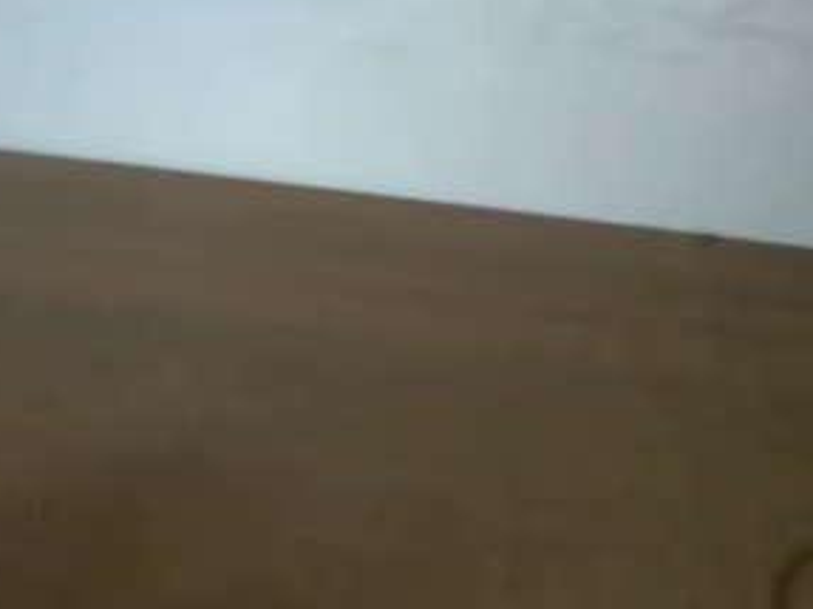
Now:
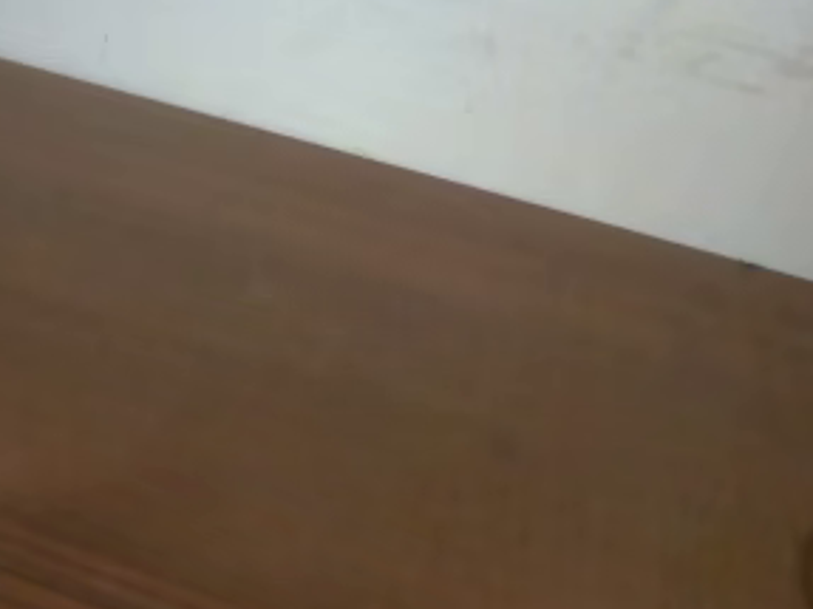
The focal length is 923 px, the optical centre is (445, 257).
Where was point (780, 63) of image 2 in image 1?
[704, 27]
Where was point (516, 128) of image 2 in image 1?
[439, 134]
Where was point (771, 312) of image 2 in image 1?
[731, 293]
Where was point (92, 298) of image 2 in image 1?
out of view
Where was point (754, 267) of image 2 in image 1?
[711, 240]
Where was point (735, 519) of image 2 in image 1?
[697, 565]
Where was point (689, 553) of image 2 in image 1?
out of view
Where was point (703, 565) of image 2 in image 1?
out of view
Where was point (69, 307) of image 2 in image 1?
out of view
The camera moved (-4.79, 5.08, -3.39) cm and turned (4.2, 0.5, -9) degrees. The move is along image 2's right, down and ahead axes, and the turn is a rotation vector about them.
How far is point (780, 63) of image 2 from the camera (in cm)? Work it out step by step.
Match in image 1: (704, 27)
Lens distortion: small
Corrected for the turn = (704, 27) rotated by (-4.2, -0.5, 9) degrees = (719, 140)
Shift in y = 140 - 63 = 77 px
Pixels from centre = 140 - 257 = -117 px
Depth = (focal length * move down - pixels from centre * move ahead) / shift = (923 * 5.08 - (-117) * (-3.39)) / 77 = (4688.84 - 396.63) / 77 = 4292.21 / 77 = 55.7 cm
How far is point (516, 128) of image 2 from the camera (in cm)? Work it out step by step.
Match in image 1: (439, 134)
Lens distortion: small
Corrected for the turn = (439, 134) rotated by (-4.2, -0.5, 9) degrees = (445, 202)
Shift in y = 202 - 128 = 74 px
Pixels from centre = 202 - 257 = -55 px
Depth = (focal length * move down - pixels from centre * move ahead) / shift = (923 * 5.08 - (-55) * (-3.39)) / 74 = (4688.84 - 186.45) / 74 = 4502.39 / 74 = 60.8 cm
